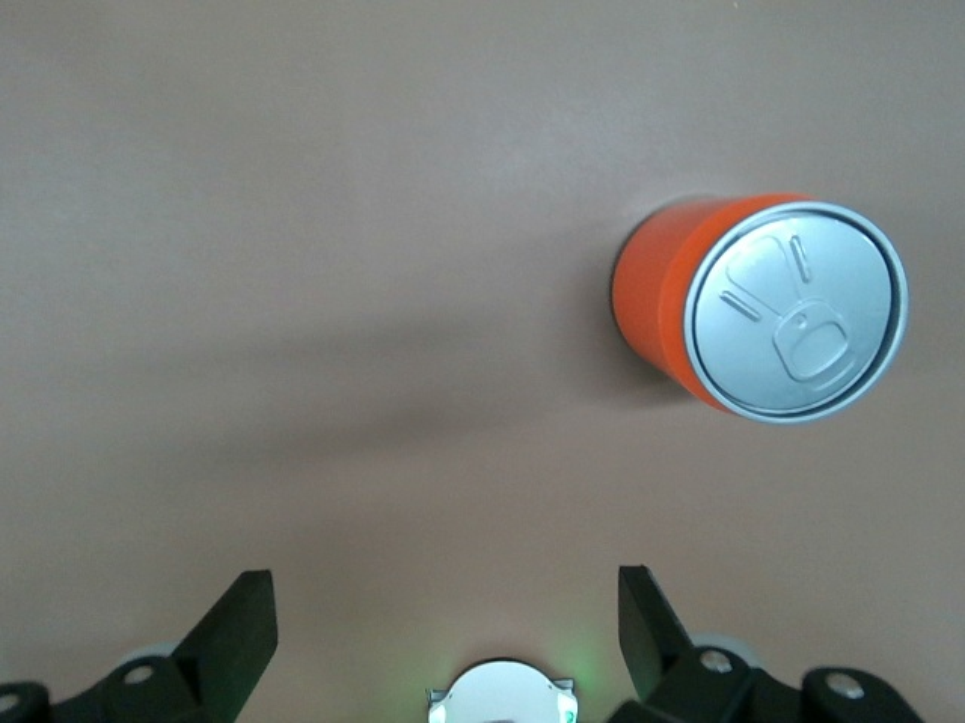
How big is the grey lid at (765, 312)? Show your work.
Real size ≈ 16.4 cm
Edge pixels: (685, 312), (906, 312)
Size in the image = 906 - 685 = 221 px
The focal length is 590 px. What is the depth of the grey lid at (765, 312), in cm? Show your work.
Depth = focal length × real size / size in the image = 590 × 16.4 / 221 = 43.8 cm
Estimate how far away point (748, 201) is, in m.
0.435
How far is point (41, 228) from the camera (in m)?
0.599
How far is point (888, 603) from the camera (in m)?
0.711
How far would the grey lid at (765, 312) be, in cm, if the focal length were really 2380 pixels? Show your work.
Depth = focal length × real size / size in the image = 2380 × 16.4 / 221 = 176.6 cm
